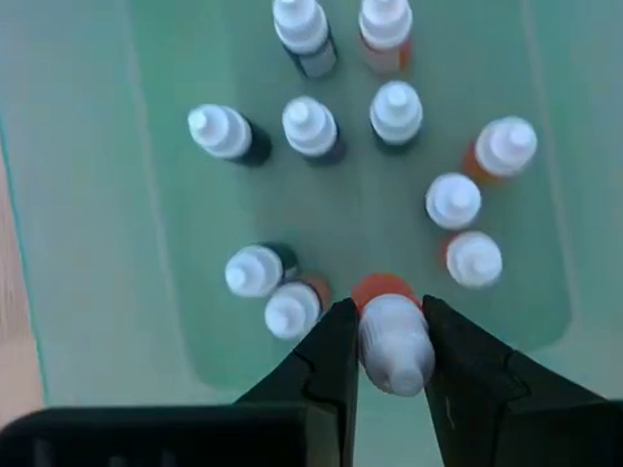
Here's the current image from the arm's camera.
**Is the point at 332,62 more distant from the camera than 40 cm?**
No.

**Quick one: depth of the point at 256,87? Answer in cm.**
19

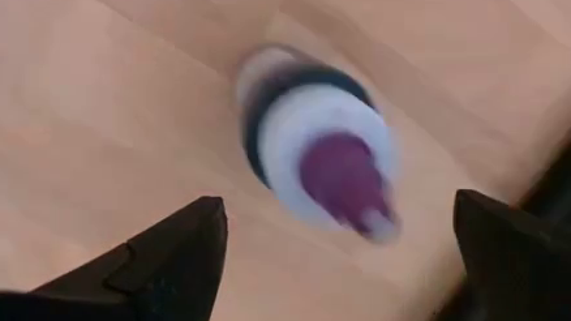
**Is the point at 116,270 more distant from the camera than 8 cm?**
No.

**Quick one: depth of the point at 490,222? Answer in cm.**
9

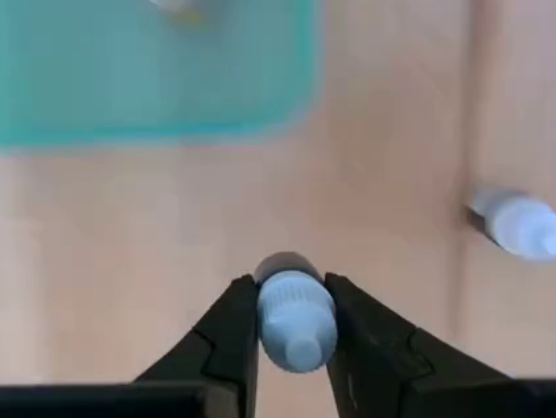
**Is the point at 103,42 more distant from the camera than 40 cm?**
No.

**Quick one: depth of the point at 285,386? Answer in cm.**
18

